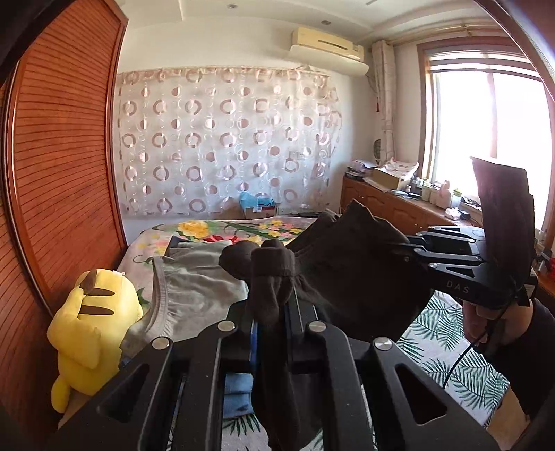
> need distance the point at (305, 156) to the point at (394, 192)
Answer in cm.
89.8 cm
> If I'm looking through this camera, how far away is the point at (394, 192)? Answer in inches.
62.3 in
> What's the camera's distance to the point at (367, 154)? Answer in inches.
83.3 in
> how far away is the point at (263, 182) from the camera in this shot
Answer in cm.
200.9 cm
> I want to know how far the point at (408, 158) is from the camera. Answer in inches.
66.5 in
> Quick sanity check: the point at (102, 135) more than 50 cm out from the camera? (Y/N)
Y
